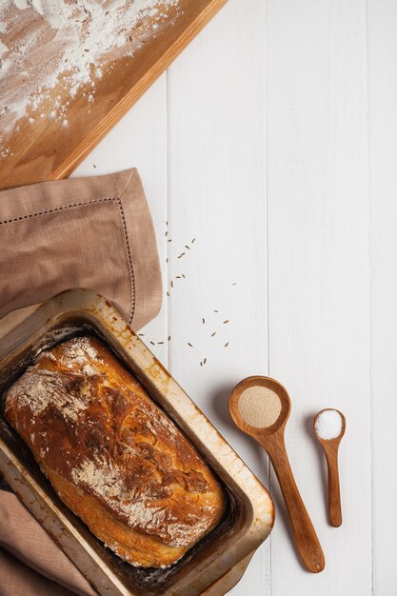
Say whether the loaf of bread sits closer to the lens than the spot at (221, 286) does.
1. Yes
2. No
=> 1.
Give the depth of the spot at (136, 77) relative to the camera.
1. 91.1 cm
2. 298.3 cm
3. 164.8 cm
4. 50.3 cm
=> 1.
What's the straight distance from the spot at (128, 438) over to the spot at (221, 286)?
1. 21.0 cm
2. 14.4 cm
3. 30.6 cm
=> 1.
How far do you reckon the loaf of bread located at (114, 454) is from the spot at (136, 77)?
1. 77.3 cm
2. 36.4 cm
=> 2.
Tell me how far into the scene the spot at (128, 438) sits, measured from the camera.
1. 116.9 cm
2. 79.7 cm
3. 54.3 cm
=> 2.
